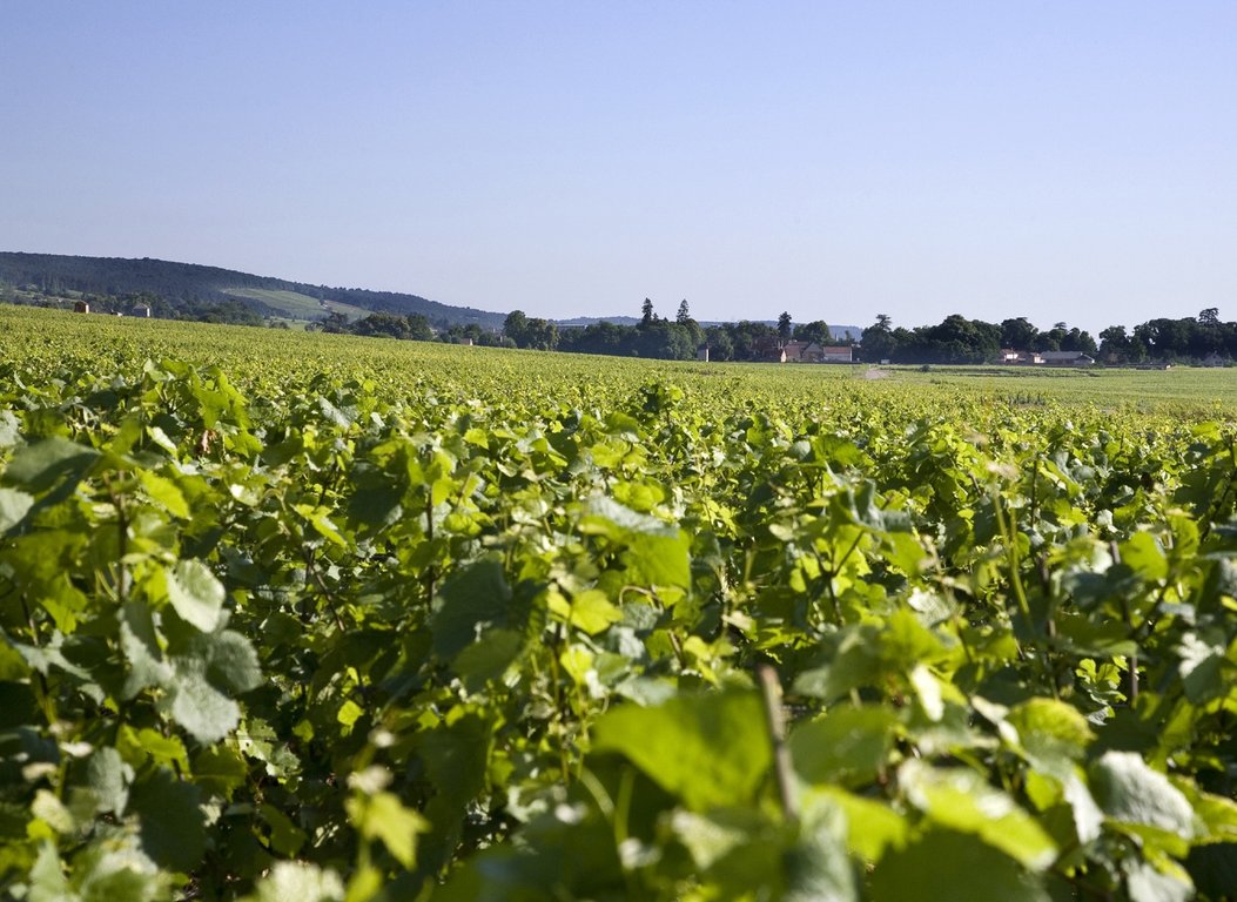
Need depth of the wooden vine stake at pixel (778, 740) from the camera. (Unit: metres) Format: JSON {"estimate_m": 1.38}
